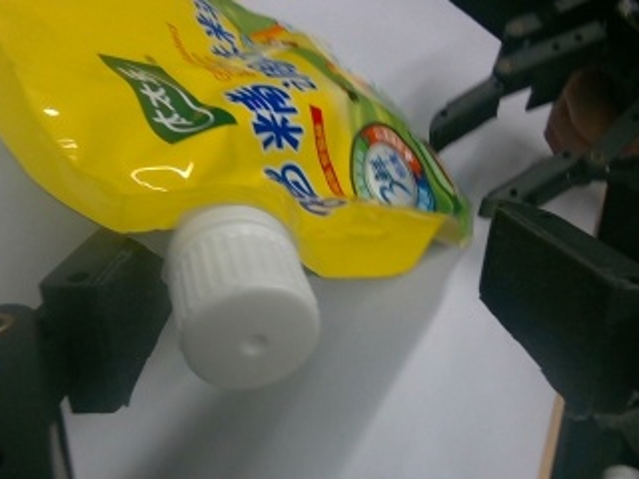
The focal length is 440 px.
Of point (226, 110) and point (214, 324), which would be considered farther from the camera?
point (226, 110)

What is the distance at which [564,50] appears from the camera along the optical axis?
202mm

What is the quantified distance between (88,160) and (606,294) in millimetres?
90

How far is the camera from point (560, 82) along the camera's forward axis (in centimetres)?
23.2

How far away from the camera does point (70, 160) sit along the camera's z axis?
7.3 cm

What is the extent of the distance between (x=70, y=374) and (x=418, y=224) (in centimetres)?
11.0

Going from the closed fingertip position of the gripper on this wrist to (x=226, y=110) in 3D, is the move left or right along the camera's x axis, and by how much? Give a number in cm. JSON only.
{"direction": "left", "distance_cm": 2.2}

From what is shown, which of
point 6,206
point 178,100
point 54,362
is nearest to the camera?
point 54,362

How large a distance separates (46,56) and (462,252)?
0.621 ft

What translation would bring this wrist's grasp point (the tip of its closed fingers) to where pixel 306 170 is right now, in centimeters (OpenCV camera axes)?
(-0.4, -1.3, 0.4)

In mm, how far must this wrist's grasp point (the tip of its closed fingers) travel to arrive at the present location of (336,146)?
32

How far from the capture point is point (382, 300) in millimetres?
173

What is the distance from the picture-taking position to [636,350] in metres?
0.073

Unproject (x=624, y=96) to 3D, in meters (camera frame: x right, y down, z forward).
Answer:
(0.144, -0.068, 0.210)

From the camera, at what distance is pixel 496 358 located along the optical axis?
18.8 cm

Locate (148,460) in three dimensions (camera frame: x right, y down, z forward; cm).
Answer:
(-4.2, 5.5, 10.5)

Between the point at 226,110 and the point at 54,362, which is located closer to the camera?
the point at 54,362

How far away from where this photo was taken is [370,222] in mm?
119

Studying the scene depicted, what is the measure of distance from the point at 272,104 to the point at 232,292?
65mm

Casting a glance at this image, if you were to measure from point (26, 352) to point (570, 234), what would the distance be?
3.76 inches

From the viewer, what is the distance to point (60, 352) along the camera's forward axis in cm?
6.8

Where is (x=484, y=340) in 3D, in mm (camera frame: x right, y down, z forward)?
(71, 44, 190)

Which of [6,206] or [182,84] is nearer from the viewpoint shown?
[182,84]

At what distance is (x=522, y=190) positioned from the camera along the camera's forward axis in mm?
189

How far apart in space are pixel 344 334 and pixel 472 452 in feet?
0.200

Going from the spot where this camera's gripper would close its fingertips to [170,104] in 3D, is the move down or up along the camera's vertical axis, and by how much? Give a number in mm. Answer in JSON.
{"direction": "up", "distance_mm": 25}

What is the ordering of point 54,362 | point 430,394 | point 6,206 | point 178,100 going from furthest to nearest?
point 430,394 → point 6,206 → point 178,100 → point 54,362
